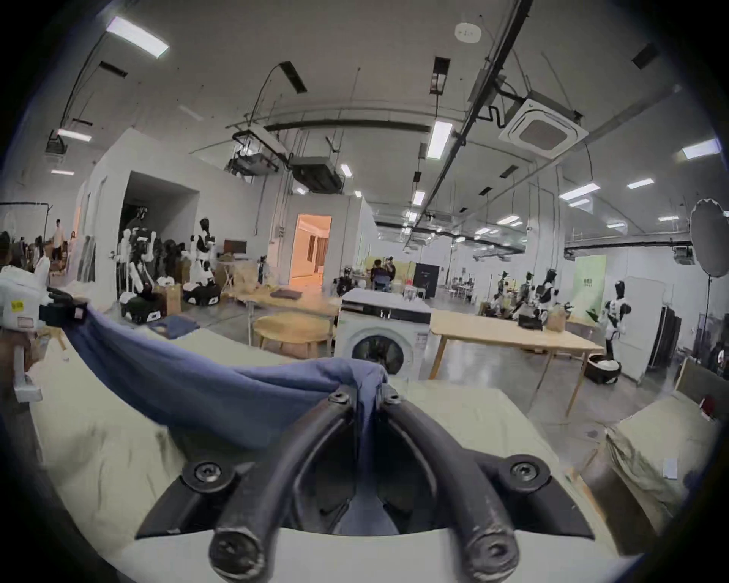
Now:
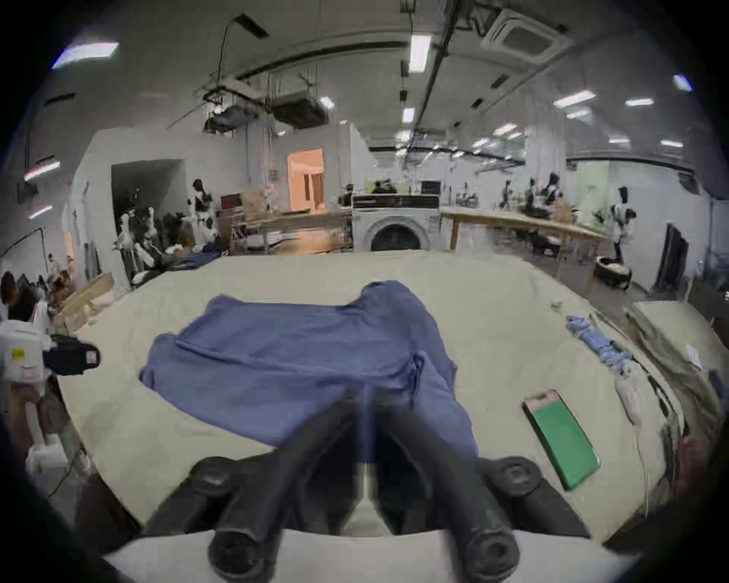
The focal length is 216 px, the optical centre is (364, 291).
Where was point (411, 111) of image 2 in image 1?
[422, 193]
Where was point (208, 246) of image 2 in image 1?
[199, 290]
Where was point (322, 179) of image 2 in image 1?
[326, 244]
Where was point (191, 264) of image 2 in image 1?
[168, 331]
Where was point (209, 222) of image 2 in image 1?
[206, 264]
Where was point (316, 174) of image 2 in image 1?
[321, 237]
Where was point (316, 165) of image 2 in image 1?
[323, 229]
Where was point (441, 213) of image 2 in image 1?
[429, 331]
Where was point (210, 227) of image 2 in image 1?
[206, 269]
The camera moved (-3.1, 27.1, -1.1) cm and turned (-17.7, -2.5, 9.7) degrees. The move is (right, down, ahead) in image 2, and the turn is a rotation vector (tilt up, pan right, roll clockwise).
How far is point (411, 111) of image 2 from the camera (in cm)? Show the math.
Same point in image 1: (422, 193)
Lens distortion: too large to triangulate
Depth by eye ≈ 494.2 cm
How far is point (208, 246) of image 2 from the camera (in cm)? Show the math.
Same point in image 1: (199, 290)
Lens distortion: too large to triangulate
Depth by eye ≈ 303.1 cm
